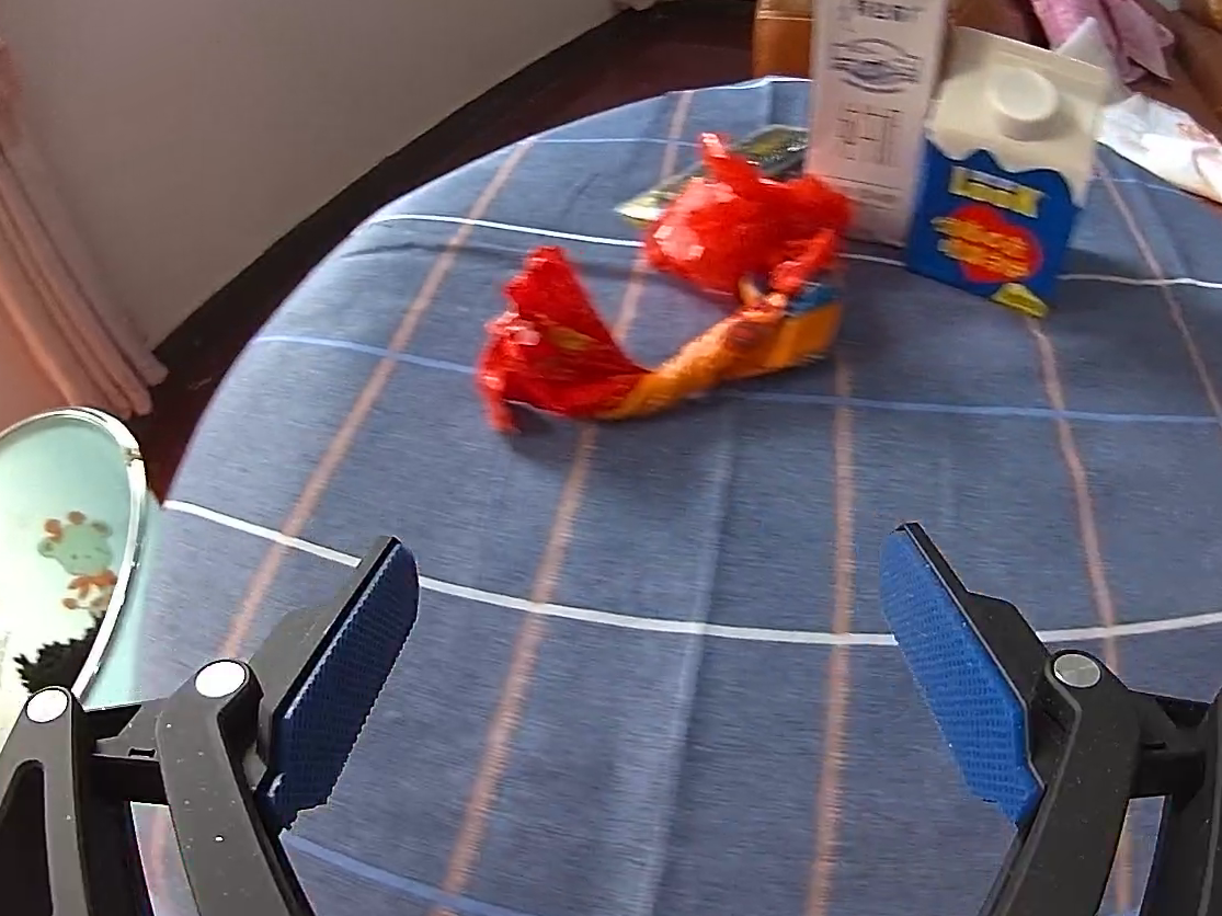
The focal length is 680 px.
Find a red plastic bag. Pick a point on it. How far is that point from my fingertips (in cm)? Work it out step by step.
Where the fingertips would meet: pixel (646, 545), depth: about 12.9 cm
Red plastic bag: pixel (732, 226), depth: about 26.3 cm
Forward = object depth - fingertip depth = 26.3 - 12.9 = 13.4 cm
Right of the fingertips: about 3.5 cm
Down from the fingertips: about -8.9 cm
Total distance = sqrt(forward^2 + right^2 + down^2) = sqrt(13.4^2 + 3.5^2 + (-8.9)^2) = 16.5 cm
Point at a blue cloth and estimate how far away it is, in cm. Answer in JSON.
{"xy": [652, 805], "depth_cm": 14.9}
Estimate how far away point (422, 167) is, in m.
1.674
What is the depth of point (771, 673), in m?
0.174
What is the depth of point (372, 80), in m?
1.432
